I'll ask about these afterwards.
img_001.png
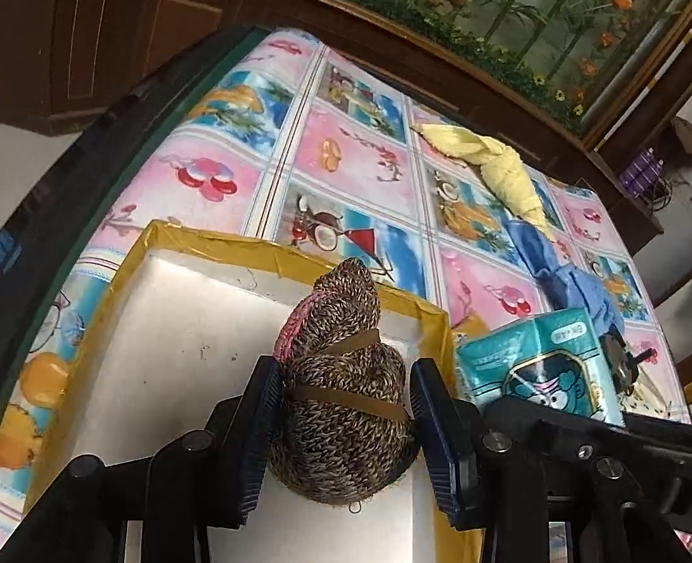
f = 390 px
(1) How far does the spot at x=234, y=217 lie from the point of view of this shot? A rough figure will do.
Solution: Depth: 0.26 meters.
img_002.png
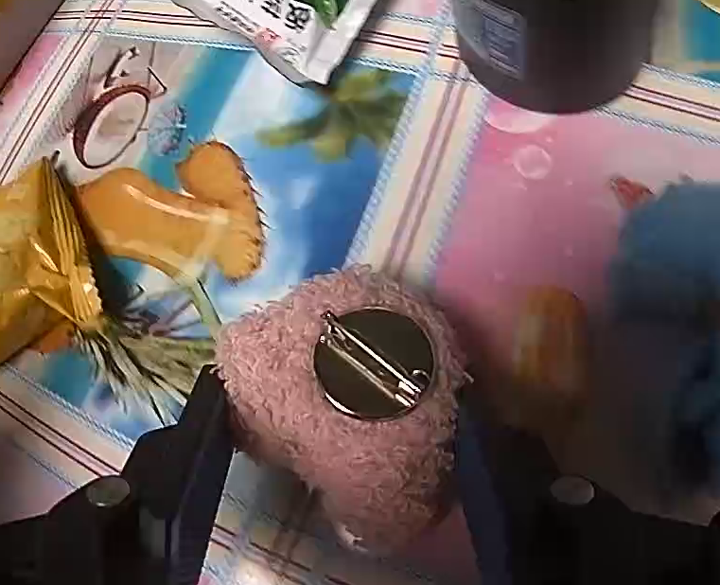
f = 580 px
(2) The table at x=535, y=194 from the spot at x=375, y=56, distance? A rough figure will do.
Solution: approx 0.07 meters
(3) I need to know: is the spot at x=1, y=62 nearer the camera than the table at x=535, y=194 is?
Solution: no
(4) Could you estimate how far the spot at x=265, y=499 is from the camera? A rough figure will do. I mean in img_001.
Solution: Roughly 0.17 meters.
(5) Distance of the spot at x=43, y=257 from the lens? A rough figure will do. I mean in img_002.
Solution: Somewhere near 0.14 meters.
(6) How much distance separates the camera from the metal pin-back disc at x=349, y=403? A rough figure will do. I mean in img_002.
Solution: It's roughly 0.11 meters from the lens.
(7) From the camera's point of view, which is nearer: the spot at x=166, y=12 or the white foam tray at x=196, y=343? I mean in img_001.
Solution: That would be the white foam tray at x=196, y=343.
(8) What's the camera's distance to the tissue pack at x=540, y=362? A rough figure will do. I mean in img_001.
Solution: 0.12 meters from the camera.
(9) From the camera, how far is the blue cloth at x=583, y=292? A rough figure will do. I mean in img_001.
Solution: The camera is 0.36 meters from the blue cloth at x=583, y=292.
